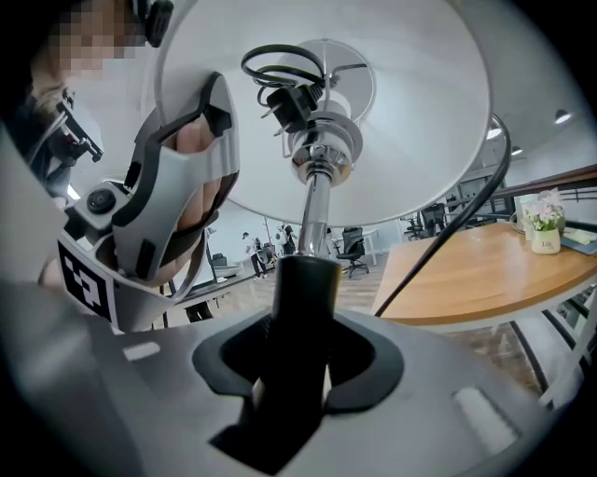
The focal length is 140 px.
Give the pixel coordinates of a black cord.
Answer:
(454, 225)

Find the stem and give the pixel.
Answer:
(300, 299)

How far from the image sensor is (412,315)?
26.6cm

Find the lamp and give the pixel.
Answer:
(312,178)

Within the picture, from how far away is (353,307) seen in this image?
5.637 feet

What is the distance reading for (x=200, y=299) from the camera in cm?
89.8

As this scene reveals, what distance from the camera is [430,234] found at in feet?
6.992

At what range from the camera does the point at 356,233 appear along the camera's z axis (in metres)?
2.955
